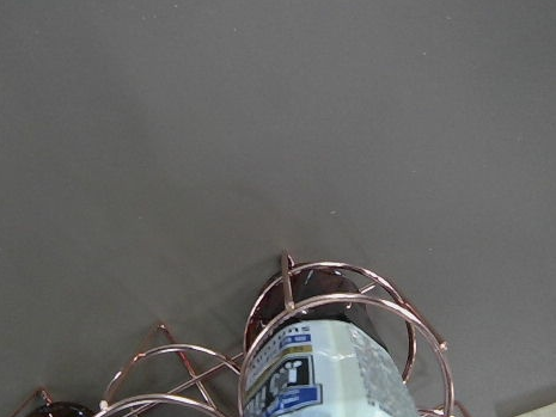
> Depth reading at the spot at pixel (404, 366)? Give it in millimetres. Digits only.
357
> what depth is the spot at pixel (114, 298) at
Give it in millimetres. Digits only.
333
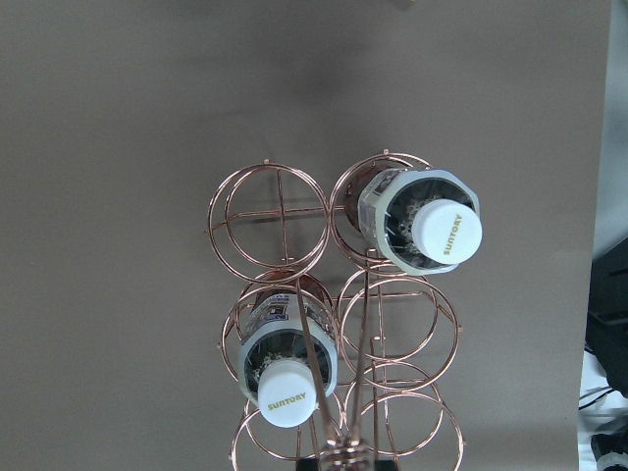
> Depth reading at the spot at pixel (419, 155)? Give it in millimetres. Digits only.
432
> what depth is the spot at pixel (530, 149) at
Give it in millimetres. Digits only.
428
